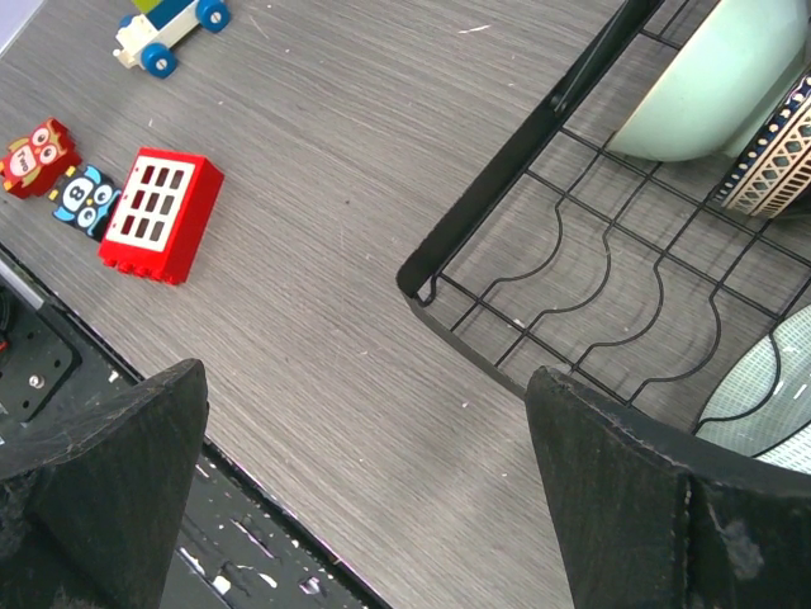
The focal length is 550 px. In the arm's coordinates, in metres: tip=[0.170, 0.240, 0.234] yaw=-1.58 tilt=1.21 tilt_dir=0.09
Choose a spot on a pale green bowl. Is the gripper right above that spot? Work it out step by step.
Pale green bowl: pixel (724, 83)
Spot straight below the gripper: (457, 443)
Offset right in the image ≈ 0.151 m
Offset up in the image ≈ 0.160 m
Image right, in the arm's axes = (cos(yaw), sin(yaw)) = (cos(-1.58), sin(-1.58)) = (-0.009, -1.000)
Image up, in the arm's axes = (-sin(yaw), cos(yaw)) = (1.000, -0.009)
Move = offset right × image right + offset up × image up = 0.151 × (-0.009, -1.000) + 0.160 × (1.000, -0.009) = (0.159, -0.152) m
Target = tip + move = (0.170, 0.240) + (0.159, -0.152) = (0.329, 0.088) m
Distance to move = √(0.159² + (-0.152)²) = 0.220 m
Lined up (within 0.02 m)? 0.220 ≥ 0.02, so no
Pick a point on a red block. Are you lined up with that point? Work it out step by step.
Red block: pixel (148, 246)
Spot straight below the gripper: (457, 443)
Offset right in the image ≈ -0.220 m
Offset up in the image ≈ 0.146 m
Image right, in the arm's axes = (cos(yaw), sin(yaw)) = (cos(-1.58), sin(-1.58)) = (-0.009, -1.000)
Image up, in the arm's axes = (-sin(yaw), cos(yaw)) = (1.000, -0.009)
Move = offset right × image right + offset up × image up = -0.220 × (-0.009, -1.000) + 0.146 × (1.000, -0.009) = (0.148, 0.219) m
Target = tip + move = (0.170, 0.240) + (0.148, 0.219) = (0.318, 0.459) m
Distance to move = √(0.148² + 0.219²) = 0.264 m
Lined up (within 0.02 m)? 0.264 ≥ 0.02, so no
